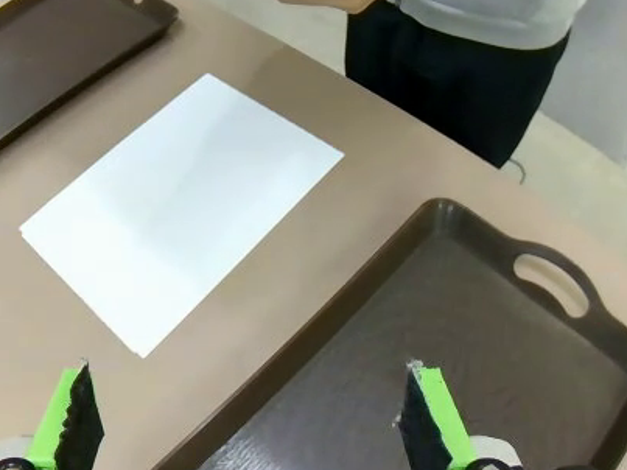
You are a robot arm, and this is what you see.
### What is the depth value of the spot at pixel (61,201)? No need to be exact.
Depth: 58 centimeters.

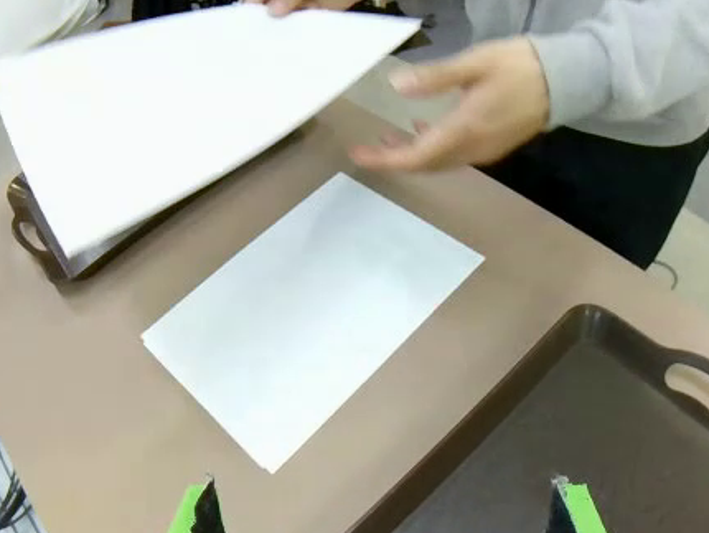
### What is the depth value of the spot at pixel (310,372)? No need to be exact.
Depth: 54 centimeters.

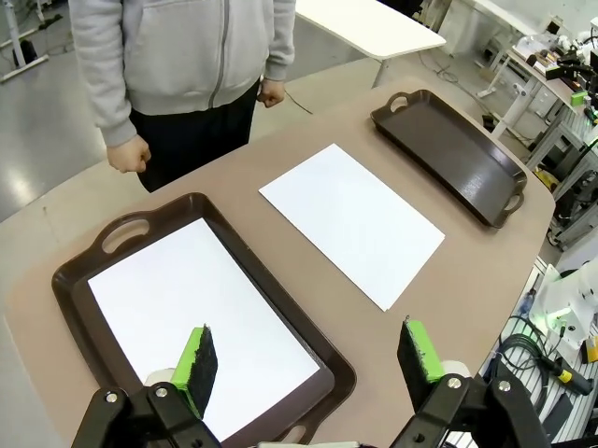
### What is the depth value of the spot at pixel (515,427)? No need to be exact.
Depth: 7 centimeters.

